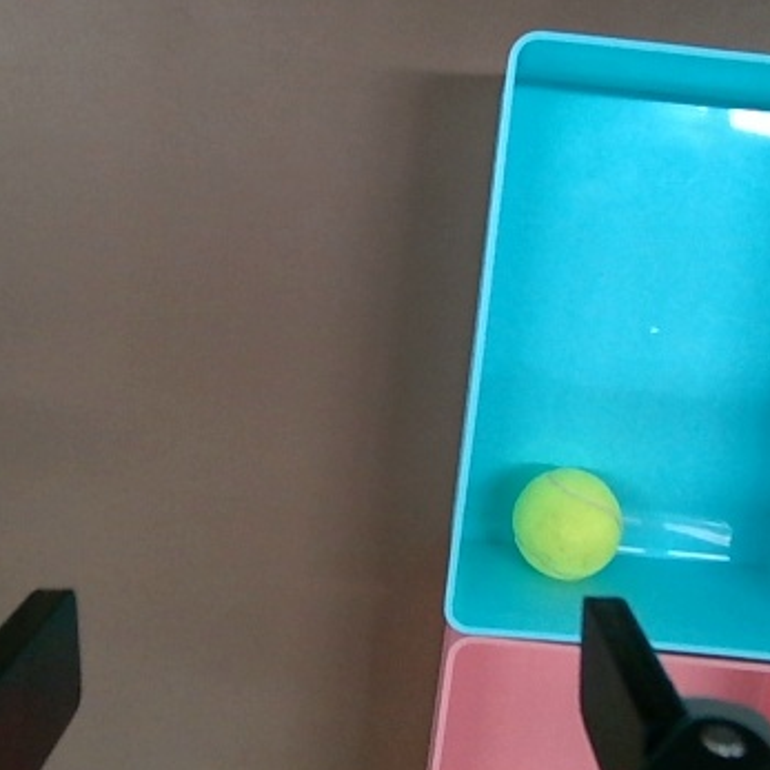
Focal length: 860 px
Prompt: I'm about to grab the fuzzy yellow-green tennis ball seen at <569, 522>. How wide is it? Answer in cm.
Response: 6.5

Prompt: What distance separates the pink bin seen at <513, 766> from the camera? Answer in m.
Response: 0.585

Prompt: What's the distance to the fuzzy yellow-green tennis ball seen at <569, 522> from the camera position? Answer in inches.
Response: 20.2

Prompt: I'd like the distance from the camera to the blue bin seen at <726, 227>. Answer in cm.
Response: 53.4

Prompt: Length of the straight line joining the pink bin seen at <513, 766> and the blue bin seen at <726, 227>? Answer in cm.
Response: 39.0

